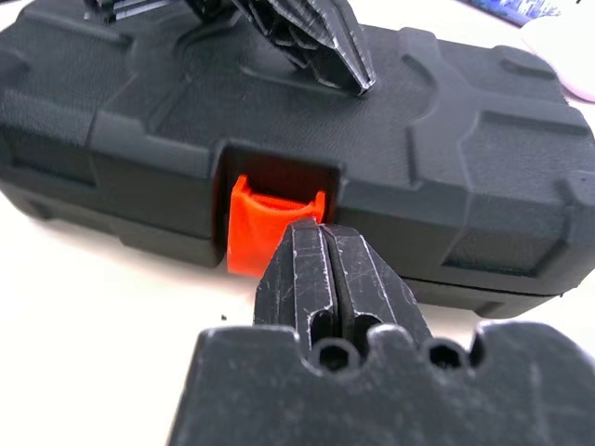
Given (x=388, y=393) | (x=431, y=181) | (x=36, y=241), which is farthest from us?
(x=36, y=241)

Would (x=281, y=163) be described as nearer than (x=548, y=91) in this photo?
Yes

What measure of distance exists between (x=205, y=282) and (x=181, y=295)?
0.033 feet

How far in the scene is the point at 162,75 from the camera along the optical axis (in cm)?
12.7

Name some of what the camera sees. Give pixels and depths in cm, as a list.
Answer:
- orange latch (269, 217): 11.0 cm

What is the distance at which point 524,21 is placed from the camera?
38.6cm

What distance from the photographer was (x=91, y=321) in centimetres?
12.5

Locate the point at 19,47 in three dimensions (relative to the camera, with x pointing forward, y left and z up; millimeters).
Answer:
(127, 96, 60)

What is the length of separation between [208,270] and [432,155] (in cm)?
9.1

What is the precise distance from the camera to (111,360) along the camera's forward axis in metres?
0.118

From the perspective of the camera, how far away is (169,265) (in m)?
0.143

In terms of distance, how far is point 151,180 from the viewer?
0.110 meters

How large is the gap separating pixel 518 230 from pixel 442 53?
10.2 centimetres

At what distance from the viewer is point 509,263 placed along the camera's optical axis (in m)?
0.117

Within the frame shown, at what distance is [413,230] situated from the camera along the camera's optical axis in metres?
0.108

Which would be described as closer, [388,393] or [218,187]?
[388,393]

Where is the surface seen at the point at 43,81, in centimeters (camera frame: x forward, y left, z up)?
(11.8, 8.1, 4.5)

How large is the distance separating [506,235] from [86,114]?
0.130 meters
